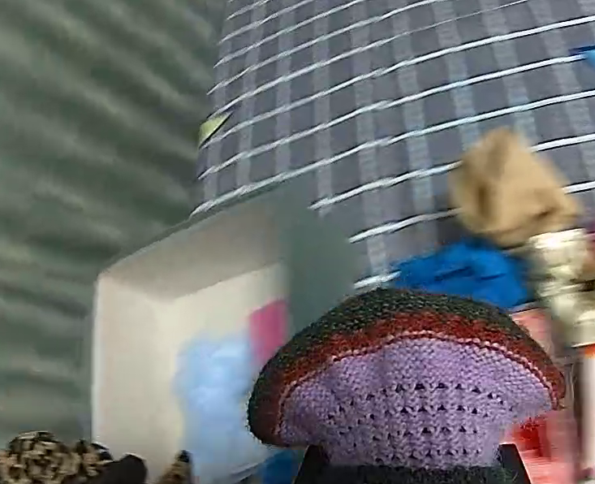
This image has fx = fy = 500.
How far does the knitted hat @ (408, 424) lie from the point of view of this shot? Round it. 9 cm
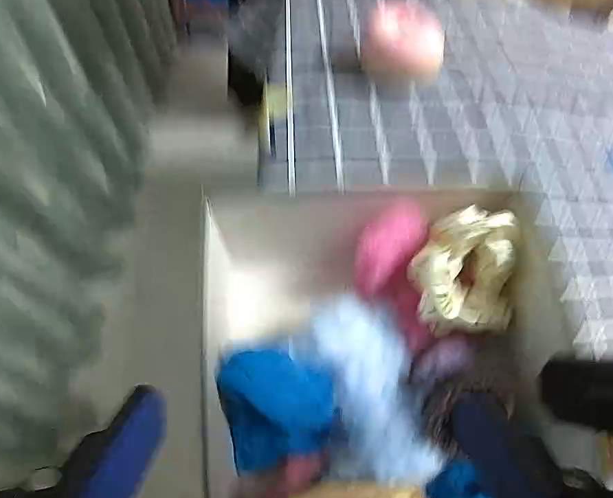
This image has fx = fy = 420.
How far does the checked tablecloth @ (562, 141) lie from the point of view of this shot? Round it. 39 cm
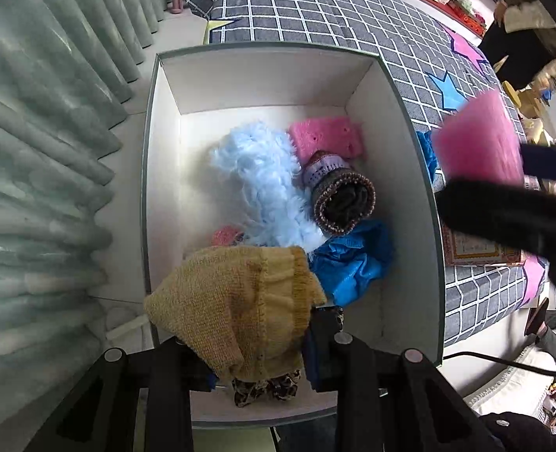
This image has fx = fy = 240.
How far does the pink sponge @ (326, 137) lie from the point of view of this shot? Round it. 23 cm
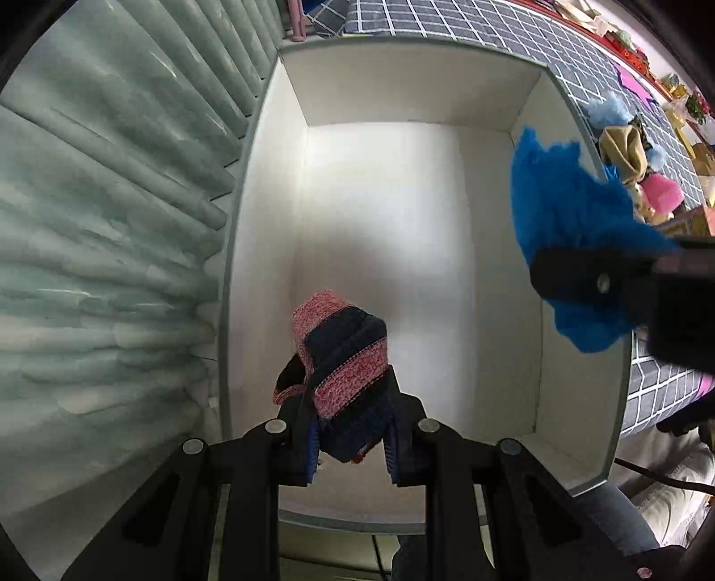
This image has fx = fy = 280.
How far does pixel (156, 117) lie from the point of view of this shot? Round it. 39 cm
